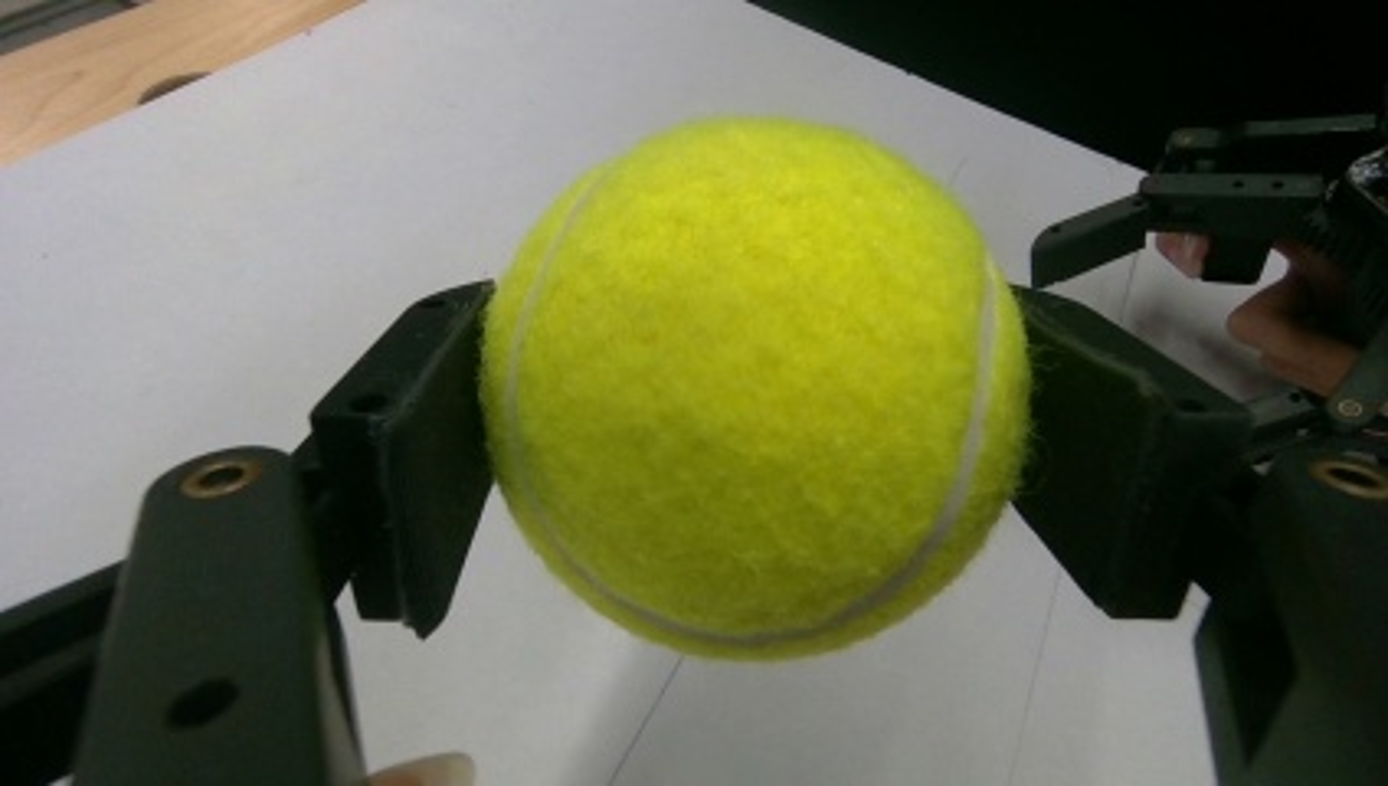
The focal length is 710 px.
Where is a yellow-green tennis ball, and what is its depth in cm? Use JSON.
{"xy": [754, 352], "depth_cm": 7.6}
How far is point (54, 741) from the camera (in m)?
0.064
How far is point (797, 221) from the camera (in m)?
0.078
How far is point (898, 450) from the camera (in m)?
0.078
